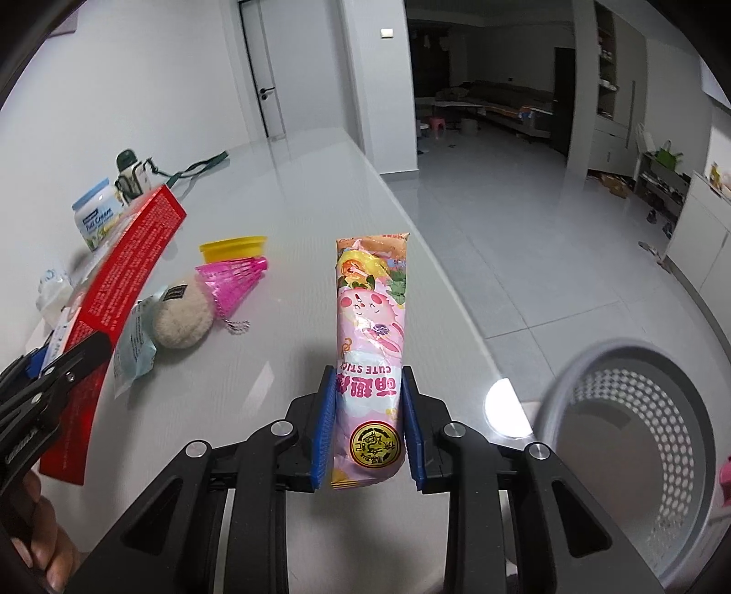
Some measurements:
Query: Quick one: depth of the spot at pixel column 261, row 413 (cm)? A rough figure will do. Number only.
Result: 17
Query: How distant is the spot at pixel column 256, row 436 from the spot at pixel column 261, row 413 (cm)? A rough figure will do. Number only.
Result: 11
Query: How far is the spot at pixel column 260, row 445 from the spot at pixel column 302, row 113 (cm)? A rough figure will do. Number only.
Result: 258
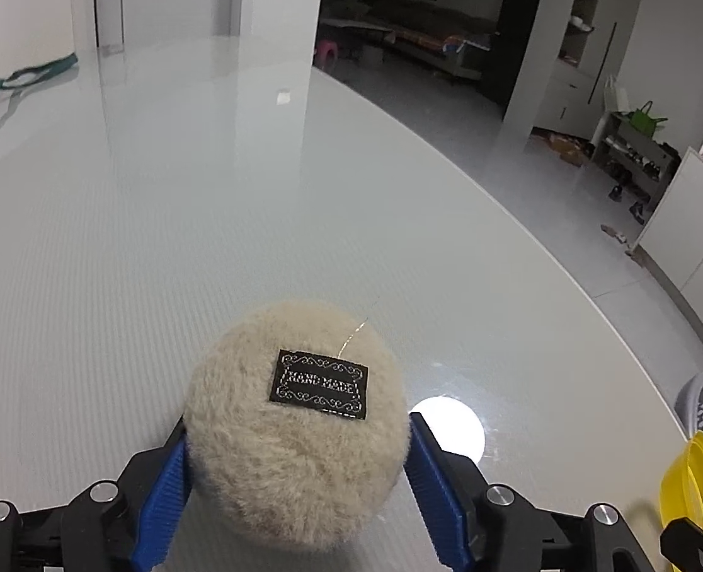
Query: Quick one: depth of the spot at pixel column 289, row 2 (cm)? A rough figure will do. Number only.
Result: 165
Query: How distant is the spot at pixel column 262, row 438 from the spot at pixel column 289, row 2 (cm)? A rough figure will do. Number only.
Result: 223
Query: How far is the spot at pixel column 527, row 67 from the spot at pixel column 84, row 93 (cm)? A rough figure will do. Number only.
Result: 357
